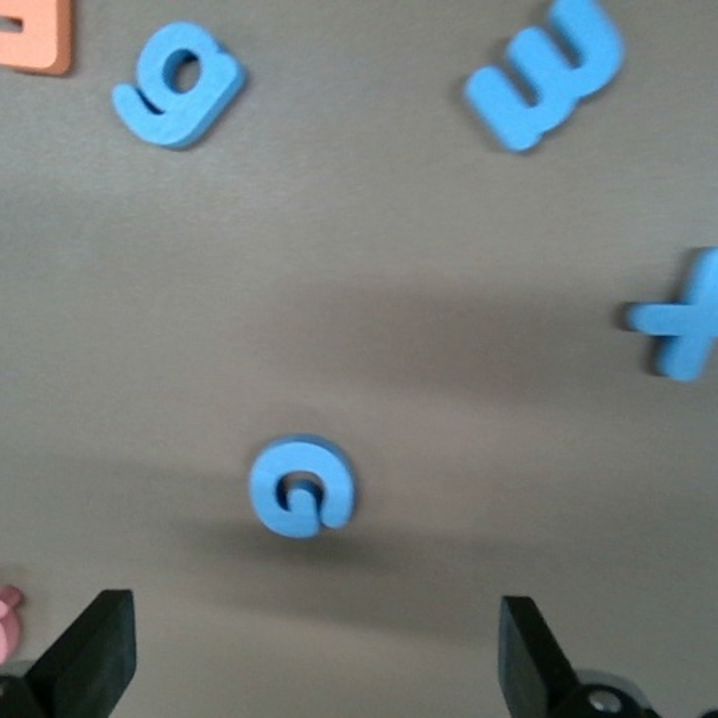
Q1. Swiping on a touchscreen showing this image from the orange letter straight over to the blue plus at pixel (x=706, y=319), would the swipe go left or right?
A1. right

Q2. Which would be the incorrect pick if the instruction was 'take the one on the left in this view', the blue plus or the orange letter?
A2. the blue plus

